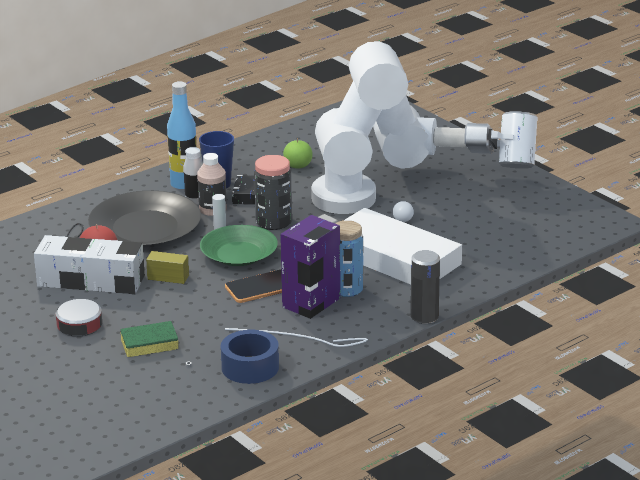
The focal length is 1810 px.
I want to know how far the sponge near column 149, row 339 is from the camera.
11 feet
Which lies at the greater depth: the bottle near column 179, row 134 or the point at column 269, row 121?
the point at column 269, row 121
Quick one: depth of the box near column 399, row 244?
12 feet
